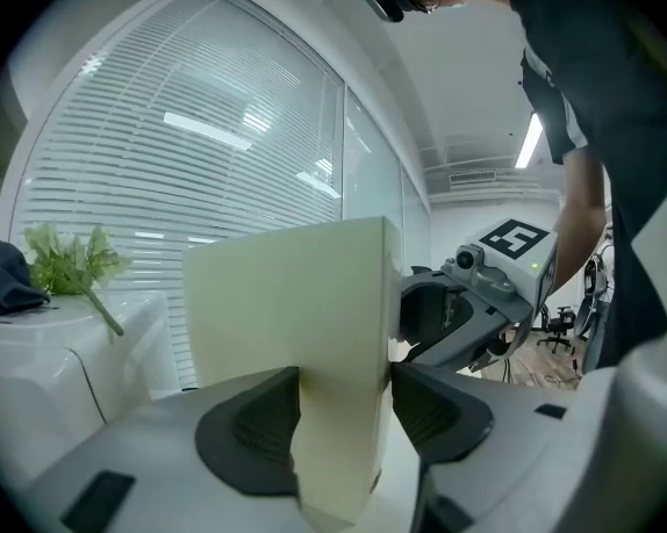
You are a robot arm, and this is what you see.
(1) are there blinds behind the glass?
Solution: yes, there are
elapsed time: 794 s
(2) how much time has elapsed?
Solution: 794 seconds
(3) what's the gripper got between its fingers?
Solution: it's holding a pale, cream-coloured rectangular block or box.
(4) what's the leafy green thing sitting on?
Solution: it's on top of a white appliance-like surface on the left.
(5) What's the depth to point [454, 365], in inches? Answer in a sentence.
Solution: The depth is 3.8 inches.
